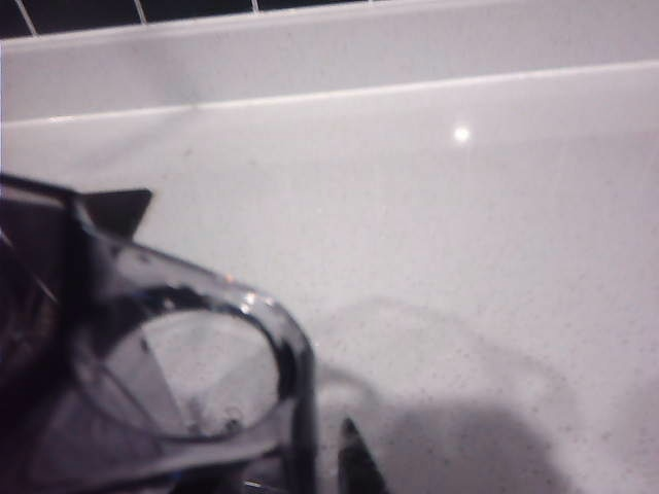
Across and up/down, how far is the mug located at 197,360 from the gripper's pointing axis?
4.4 centimeters left; 4.6 centimeters down
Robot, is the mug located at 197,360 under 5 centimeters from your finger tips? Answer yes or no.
no
